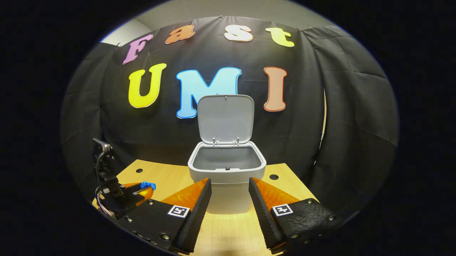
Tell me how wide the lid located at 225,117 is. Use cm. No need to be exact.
18
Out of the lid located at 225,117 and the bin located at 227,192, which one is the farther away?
lid
